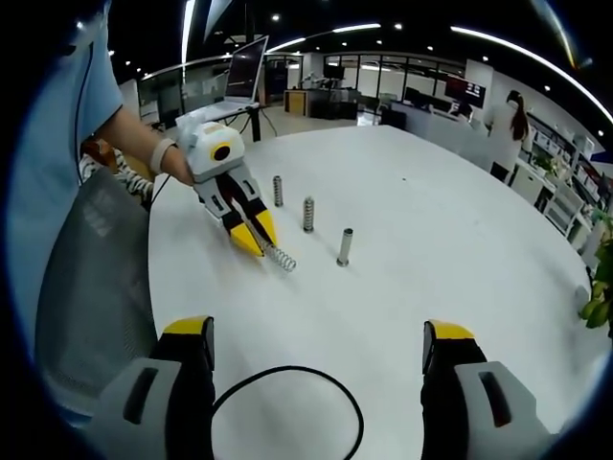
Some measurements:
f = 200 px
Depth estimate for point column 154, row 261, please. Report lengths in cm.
I'd say 26.0 centimetres.
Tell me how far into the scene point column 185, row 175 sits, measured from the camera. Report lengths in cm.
Close to 23.7 centimetres.
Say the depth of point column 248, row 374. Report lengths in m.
Approximately 0.163 metres.
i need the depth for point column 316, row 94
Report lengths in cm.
It's about 404.7 centimetres away.
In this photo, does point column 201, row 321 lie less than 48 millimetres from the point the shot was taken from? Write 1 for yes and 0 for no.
0
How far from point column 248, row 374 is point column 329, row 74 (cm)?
Close to 535.0 centimetres.
